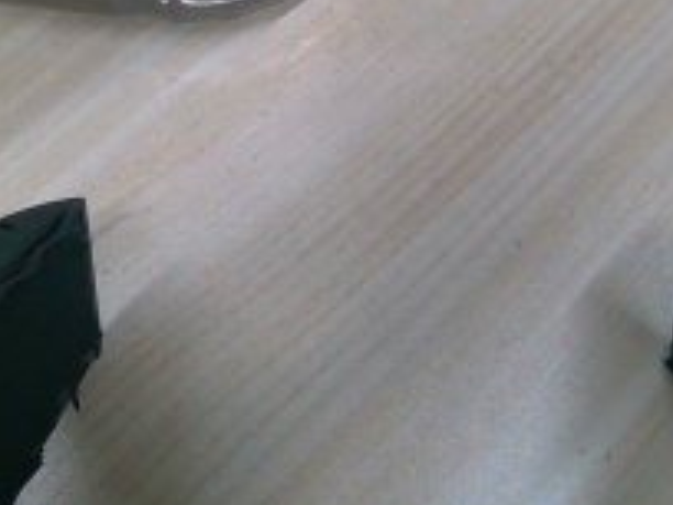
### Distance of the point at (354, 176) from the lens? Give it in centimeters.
Roughly 11.5 centimetres.

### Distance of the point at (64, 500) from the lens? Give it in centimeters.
Roughly 9.5 centimetres.

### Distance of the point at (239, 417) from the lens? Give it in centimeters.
Roughly 10.0 centimetres.

